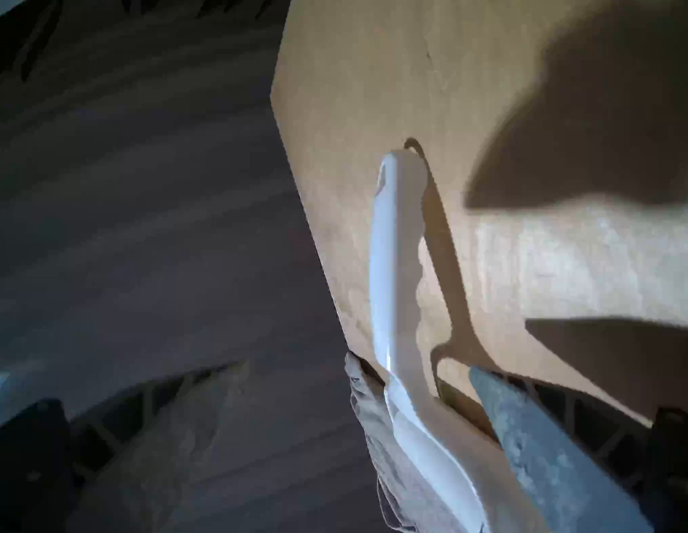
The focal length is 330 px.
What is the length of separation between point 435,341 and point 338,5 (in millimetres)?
212

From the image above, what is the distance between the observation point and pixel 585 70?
0.224ft

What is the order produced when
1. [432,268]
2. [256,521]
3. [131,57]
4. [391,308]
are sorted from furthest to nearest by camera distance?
[256,521] > [131,57] > [432,268] > [391,308]

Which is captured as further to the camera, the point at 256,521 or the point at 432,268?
the point at 256,521

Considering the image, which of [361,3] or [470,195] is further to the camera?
[361,3]

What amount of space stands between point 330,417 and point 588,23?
1.399m

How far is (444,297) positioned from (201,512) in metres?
1.574

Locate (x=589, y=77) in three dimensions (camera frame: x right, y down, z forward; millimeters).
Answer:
(59, -46, 68)

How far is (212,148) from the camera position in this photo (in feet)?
3.287

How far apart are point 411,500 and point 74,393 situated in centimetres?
121.0

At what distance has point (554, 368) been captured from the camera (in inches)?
4.50

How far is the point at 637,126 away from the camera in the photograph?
0.062 meters

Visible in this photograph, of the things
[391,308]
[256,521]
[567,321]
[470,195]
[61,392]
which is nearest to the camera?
[567,321]

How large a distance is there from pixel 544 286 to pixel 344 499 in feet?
5.342

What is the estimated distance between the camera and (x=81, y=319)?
998mm

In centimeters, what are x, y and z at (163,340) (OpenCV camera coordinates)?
(-61.0, 24.6, 108.1)

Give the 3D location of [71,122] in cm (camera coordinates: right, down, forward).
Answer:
(-82.4, -43.5, 87.5)

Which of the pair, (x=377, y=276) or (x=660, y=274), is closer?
(x=660, y=274)

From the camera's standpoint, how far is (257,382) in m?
1.191

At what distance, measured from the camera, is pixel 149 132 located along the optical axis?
94.5 cm

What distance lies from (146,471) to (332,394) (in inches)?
51.20

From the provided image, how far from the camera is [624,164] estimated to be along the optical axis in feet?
0.224

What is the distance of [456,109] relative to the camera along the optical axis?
0.119 meters
